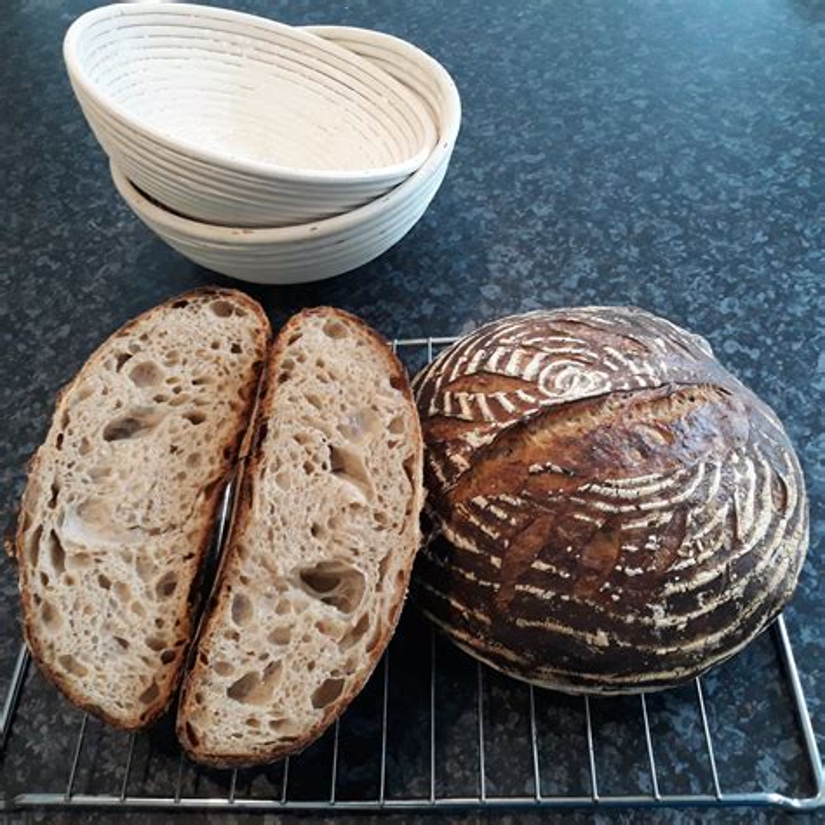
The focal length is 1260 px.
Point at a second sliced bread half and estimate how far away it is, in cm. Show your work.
Pixel: (310, 545)
Opposite edges: (251, 761), (366, 329)
Span in pixels = √((366 − 251)² + (761 − 329)²) = 447 px
True span ≈ 20.9 cm
Distance = focal length × true span / span in pixels = 1260 × 20.9 / 447 = 58.9 cm
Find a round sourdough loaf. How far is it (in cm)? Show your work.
Pixel: (603, 502)
Opposite edges: (442, 355), (752, 637)
Span in pixels = √((752 − 442)² + (637 − 355)²) = 419 px
True span ≈ 19.4 cm
Distance = focal length × true span / span in pixels = 1260 × 19.4 / 419 = 58.3 cm
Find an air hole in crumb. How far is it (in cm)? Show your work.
Pixel: (335, 583)
Opposite edges: (301, 571), (362, 594)
Span in pixels = √((362 − 301)² + (594 − 571)²) = 65 px
True span ≈ 3.1 cm
Distance = focal length × true span / span in pixels = 1260 × 3.1 / 65 = 60.1 cm
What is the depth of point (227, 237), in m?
0.71
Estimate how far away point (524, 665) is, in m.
0.59
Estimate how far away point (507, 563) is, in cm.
57.6
